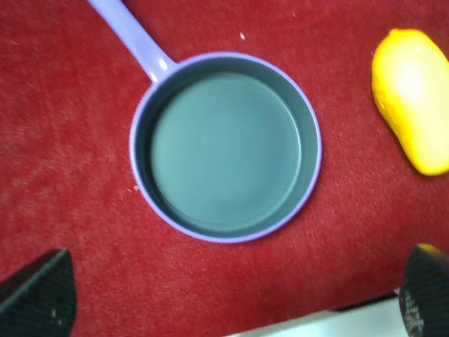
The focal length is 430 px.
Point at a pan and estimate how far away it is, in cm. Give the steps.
Position in the image: (226, 147)
Endpoints: (131, 130), (299, 87)
Apparent size = sqrt((299 - 131)^2 + (130 - 87)^2) = 173 px
Physical size ≈ 13.3 cm
Distance from the camera = focal length * physical size / apparent size = 430 * 13.3 / 173 = 33.1 cm
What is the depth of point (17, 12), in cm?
34.5
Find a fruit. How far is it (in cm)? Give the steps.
Position in the image: (414, 98)
Endpoints: (410, 29), (410, 161)
Apparent size = 161 - 29 = 132 px
Physical size ≈ 10.6 cm
Distance from the camera = focal length * physical size / apparent size = 430 * 10.6 / 132 = 34.5 cm
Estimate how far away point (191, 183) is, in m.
0.353
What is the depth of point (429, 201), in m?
0.380
